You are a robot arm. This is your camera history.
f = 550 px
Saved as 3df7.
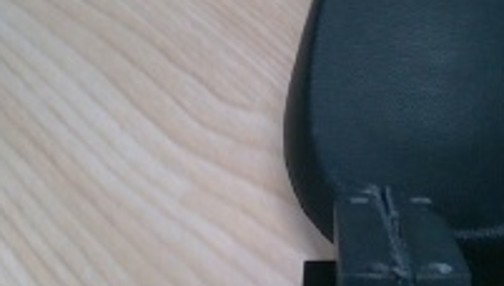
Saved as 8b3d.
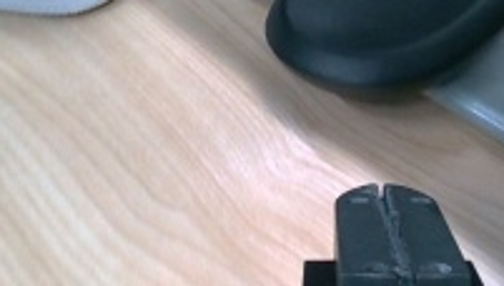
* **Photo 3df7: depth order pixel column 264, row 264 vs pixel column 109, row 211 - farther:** Pixel column 109, row 211
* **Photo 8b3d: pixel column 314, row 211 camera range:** 20.2 centimeters
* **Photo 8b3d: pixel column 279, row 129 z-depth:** 23.1 centimeters
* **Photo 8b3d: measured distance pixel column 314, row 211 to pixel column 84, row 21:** 18.1 centimeters
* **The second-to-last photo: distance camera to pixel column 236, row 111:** 16.5 centimeters
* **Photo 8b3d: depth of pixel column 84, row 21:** 31.4 centimeters
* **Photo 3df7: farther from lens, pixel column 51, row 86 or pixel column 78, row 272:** Pixel column 51, row 86
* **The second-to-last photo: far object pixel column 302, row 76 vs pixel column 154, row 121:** Pixel column 154, row 121
